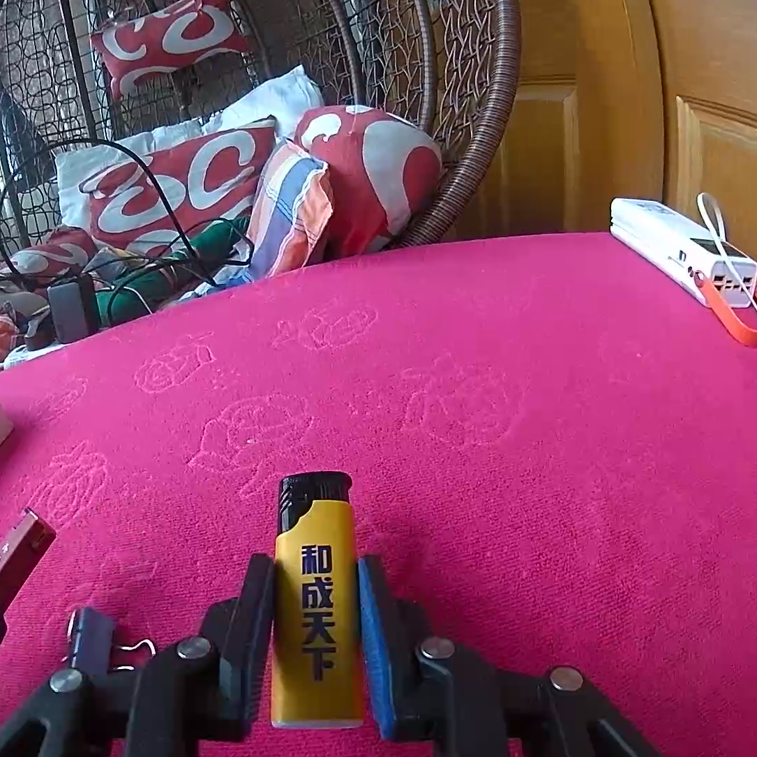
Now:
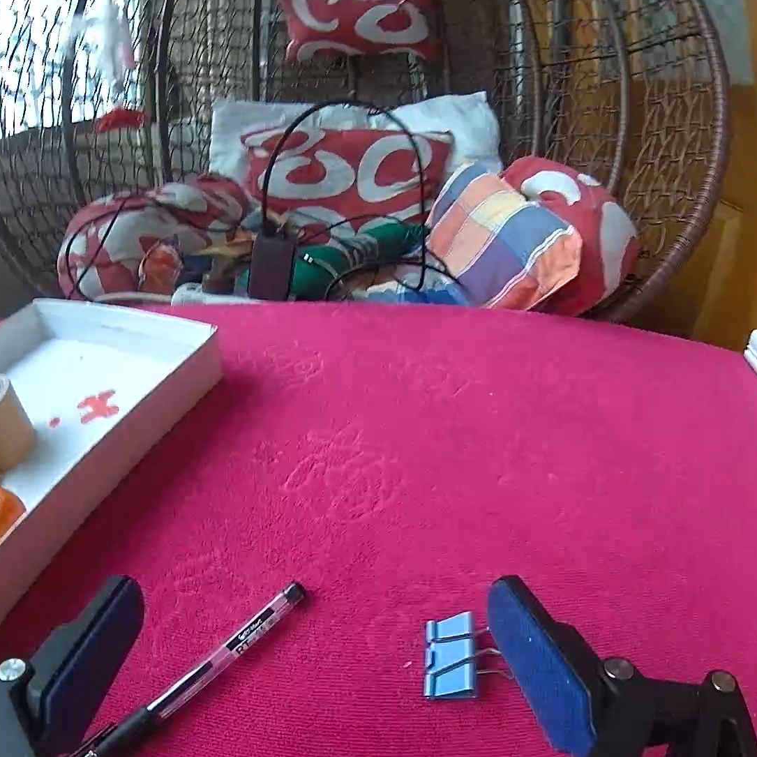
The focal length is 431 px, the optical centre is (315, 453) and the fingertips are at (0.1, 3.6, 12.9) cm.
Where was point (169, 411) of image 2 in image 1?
out of view
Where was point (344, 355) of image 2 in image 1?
[104, 375]
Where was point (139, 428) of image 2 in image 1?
out of view
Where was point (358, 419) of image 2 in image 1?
[90, 434]
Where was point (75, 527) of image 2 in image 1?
out of view
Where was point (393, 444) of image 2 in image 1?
[109, 449]
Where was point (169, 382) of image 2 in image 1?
out of view
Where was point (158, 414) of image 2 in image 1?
out of view
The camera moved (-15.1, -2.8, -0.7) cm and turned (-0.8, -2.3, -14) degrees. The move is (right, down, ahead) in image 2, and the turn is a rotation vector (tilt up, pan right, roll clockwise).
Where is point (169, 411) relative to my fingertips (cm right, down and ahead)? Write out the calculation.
Match in image 1: out of view, so can't triangulate
Depth by eye: about 25.1 cm
Right of the camera: about -8.8 cm
Down from the camera: about -2.5 cm
From the fingertips = (right, down, depth) - fingertips = (-8.8, -2.5, 25.1) - (0.1, 3.6, 12.9) = (-8.9, -6.1, 12.2) cm
If I closed now, would that point be between the fingertips? no
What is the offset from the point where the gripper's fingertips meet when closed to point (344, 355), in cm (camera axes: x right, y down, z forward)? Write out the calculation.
Match in image 1: (104, 375)
Lens distortion: too large to triangulate
Depth by eye: about 30.8 cm
Right of the camera = (x - centre x) * depth / focal length = (344 - 315) * 30.8 / 431 = 2.1 cm
Down from the camera = (y - centre y) * depth / focal length = (355 - 453) * 30.8 / 431 = -7.0 cm
From the fingertips = (right, down, depth) - fingertips = (2.1, -7.0, 30.8) - (0.1, 3.6, 12.9) = (2.0, -10.6, 17.9) cm
If I closed now, would that point be between the fingertips? no
